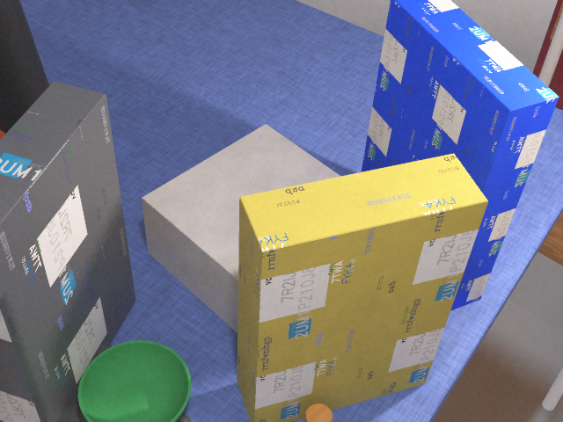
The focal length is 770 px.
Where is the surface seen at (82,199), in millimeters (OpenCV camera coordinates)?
(-171, -10, 660)

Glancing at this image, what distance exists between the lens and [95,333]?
770 millimetres

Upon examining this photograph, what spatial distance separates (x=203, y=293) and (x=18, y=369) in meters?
0.252

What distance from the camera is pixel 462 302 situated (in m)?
0.871

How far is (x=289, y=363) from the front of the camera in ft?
2.250

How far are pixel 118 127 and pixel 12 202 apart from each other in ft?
1.694

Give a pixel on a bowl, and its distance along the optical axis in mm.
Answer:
(135, 384), 783 mm

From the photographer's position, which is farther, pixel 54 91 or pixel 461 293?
pixel 461 293

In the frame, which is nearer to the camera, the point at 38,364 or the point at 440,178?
the point at 440,178

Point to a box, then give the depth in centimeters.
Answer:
(458,113), 72.7 centimeters

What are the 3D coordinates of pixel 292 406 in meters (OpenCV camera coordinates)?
(0.011, 0.189, 0.745)

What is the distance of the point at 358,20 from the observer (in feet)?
9.397

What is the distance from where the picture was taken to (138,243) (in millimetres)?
920

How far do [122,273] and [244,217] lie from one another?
250mm

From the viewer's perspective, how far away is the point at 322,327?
66.1cm

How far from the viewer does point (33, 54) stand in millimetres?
720

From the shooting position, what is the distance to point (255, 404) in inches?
28.30

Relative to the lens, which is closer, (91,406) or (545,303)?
(91,406)

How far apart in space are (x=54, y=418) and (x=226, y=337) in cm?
19.7
